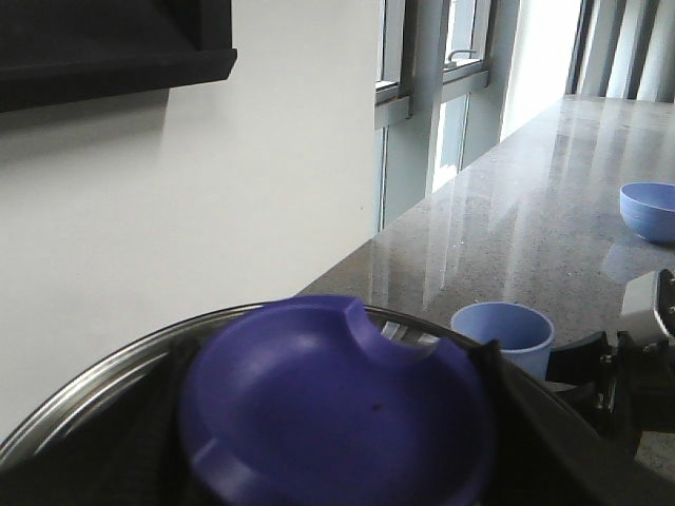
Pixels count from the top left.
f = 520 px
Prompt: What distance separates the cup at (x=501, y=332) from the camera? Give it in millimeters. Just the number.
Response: 490

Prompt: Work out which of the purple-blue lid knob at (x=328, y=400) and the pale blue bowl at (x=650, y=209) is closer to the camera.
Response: purple-blue lid knob

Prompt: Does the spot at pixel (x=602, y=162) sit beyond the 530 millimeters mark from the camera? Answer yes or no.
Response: Yes

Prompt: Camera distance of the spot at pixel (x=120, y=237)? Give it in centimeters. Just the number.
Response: 42.3

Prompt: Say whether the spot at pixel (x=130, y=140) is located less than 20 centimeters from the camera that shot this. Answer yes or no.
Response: No

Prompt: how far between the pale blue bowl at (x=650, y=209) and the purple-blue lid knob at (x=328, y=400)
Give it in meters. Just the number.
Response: 0.863

